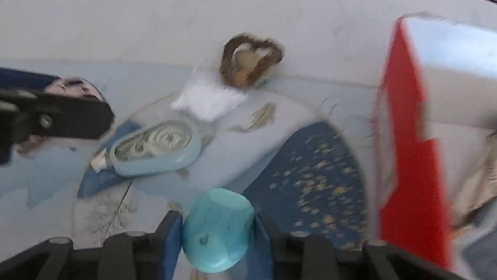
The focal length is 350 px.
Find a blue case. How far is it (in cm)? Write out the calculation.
Pixel: (156, 148)
Edge pixels: (110, 167), (200, 135)
Size in the image = √((200 − 110)² + (167 − 135)²) = 96 px
True size ≈ 8.3 cm
Distance from the camera = focal length × true size / size in the image = 350 × 8.3 / 96 = 30.3 cm
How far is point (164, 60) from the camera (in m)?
0.399
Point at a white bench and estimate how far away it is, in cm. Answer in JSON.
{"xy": [142, 3], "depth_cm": 49.4}
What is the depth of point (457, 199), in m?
0.238
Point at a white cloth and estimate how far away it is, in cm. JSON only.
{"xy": [211, 98], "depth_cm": 33.1}
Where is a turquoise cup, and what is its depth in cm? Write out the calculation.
Pixel: (218, 230)
Edge pixels: (211, 274), (224, 188)
Size in the image = √((224 − 211)² + (274 − 188)²) = 87 px
True size ≈ 3.6 cm
Distance from the camera = focal length × true size / size in the image = 350 × 3.6 / 87 = 14.5 cm
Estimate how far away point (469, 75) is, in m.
0.251
